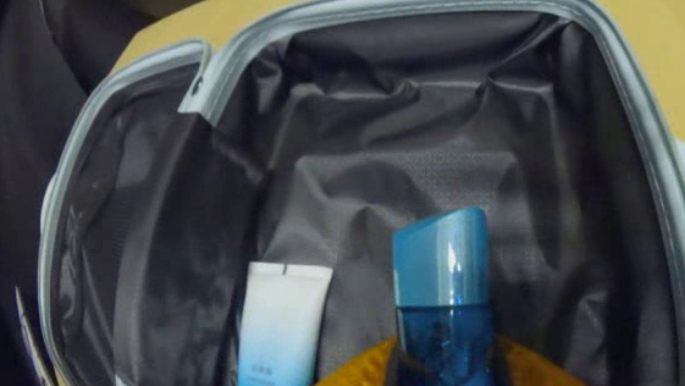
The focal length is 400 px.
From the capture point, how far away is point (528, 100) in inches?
9.38

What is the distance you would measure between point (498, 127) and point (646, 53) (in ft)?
0.601

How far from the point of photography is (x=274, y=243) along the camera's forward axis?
249mm

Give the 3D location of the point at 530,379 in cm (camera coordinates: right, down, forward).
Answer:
(5.3, 6.7, 9.6)

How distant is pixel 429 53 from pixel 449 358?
0.727 ft

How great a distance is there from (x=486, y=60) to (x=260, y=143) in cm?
17.6

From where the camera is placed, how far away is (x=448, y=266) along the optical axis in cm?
11.7

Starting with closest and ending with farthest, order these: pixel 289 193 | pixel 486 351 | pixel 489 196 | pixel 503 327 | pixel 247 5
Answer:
1. pixel 486 351
2. pixel 503 327
3. pixel 489 196
4. pixel 289 193
5. pixel 247 5

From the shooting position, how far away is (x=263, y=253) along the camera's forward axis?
24.8 centimetres

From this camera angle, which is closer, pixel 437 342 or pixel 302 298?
pixel 437 342

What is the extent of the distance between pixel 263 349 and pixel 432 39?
250mm

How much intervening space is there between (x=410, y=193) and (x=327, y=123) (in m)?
0.089

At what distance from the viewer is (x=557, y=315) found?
17.7 cm

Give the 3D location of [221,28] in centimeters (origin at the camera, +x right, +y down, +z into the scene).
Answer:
(-16.0, -21.5, 41.4)

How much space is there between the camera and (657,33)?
0.245 meters

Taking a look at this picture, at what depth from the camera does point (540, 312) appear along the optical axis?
0.182 metres

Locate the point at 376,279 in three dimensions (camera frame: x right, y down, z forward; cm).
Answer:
(1.8, 5.7, 21.9)

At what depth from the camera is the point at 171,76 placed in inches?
14.70

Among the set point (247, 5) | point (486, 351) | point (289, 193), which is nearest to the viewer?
point (486, 351)

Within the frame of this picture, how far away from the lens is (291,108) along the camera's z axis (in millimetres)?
292

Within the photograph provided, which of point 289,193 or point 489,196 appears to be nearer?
point 489,196

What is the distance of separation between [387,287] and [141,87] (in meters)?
0.366

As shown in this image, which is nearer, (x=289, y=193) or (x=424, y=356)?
(x=424, y=356)
